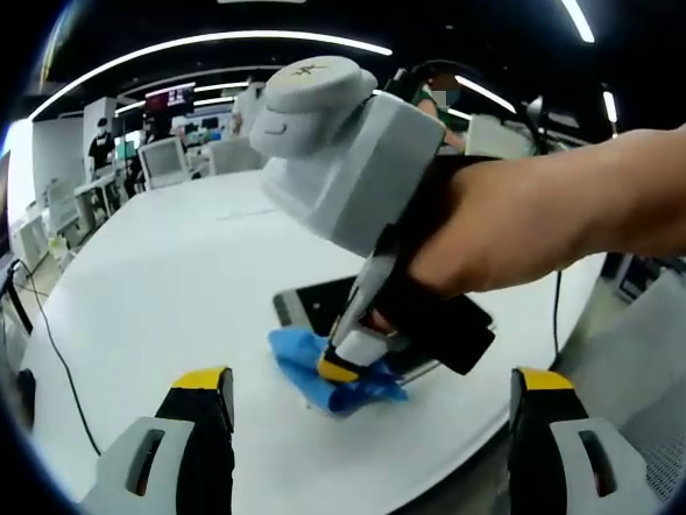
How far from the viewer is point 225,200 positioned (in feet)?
2.13

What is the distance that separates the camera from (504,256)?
0.08 m

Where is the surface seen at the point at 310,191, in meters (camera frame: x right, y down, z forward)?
(-0.012, -0.024, 0.090)

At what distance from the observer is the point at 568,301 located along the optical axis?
0.949 ft

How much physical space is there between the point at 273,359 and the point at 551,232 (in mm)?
231

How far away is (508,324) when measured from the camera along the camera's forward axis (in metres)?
0.25

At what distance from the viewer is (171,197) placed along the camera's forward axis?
28.49 inches

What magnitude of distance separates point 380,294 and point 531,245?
0.210 ft

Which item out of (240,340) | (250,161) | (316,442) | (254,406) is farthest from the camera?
(250,161)

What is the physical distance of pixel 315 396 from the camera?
0.552ft

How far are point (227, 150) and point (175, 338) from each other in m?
1.88

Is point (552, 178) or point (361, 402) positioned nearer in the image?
point (552, 178)

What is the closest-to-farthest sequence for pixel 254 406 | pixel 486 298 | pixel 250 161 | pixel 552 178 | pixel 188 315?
pixel 552 178 < pixel 254 406 < pixel 188 315 < pixel 486 298 < pixel 250 161

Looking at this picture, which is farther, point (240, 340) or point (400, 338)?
point (240, 340)

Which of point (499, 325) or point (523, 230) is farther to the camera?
point (499, 325)

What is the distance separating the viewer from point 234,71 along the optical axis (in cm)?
388.9

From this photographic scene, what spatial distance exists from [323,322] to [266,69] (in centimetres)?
592.4

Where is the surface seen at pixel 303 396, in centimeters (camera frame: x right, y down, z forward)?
(-3.5, 11.5, 18.1)

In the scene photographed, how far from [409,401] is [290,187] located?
7.34 inches

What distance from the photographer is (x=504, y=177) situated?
3.04 inches

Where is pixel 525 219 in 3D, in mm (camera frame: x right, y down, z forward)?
(66, -14, 71)

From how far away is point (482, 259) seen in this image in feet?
0.27
